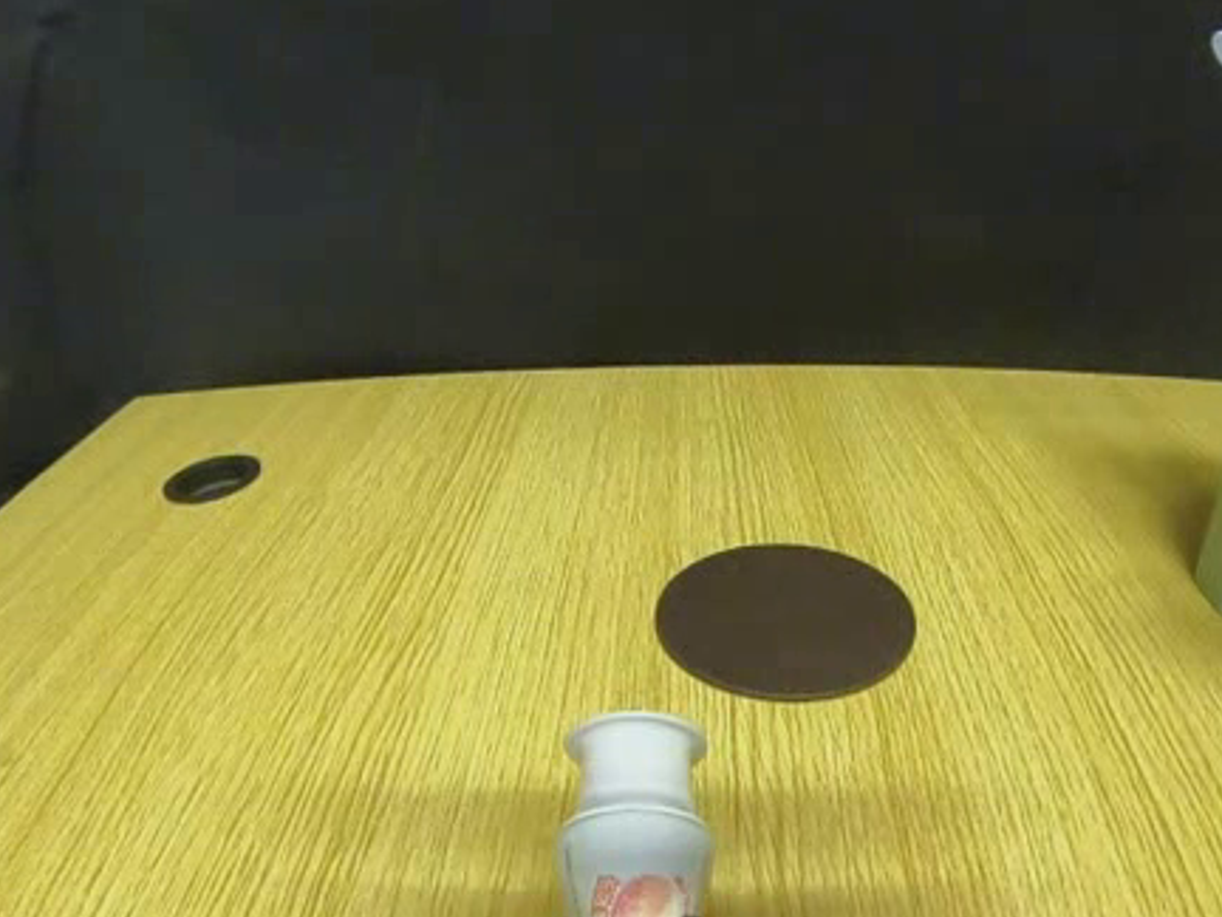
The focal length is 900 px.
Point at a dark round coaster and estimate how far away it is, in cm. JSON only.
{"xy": [784, 624], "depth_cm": 34.8}
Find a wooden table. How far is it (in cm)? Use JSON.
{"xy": [103, 810], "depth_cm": 27.1}
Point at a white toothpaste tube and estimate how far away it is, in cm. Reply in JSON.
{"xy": [632, 841], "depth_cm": 15.5}
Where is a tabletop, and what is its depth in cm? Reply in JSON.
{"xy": [216, 479], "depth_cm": 48.1}
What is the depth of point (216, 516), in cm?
44.4
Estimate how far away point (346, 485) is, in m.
0.461
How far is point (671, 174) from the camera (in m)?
0.478
